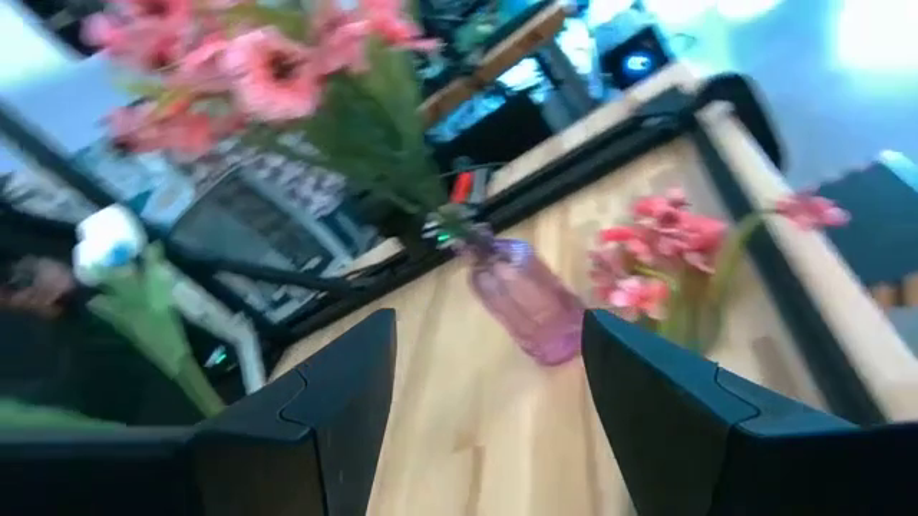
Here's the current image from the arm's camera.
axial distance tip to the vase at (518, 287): 9.0 inches.
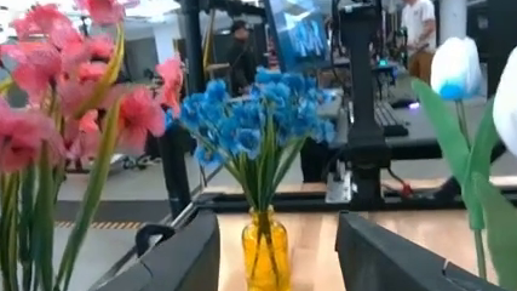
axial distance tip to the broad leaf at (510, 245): 1.9 inches.
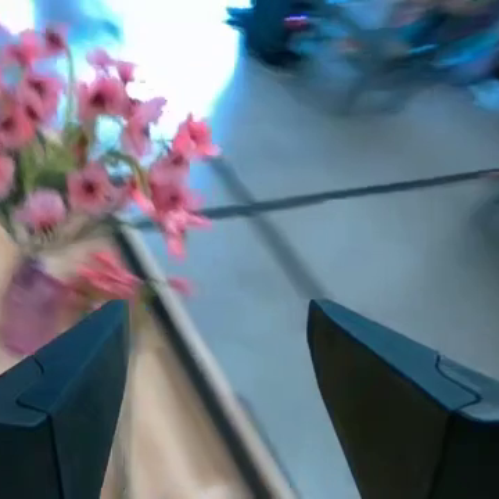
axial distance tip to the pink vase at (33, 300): 12.2 inches.
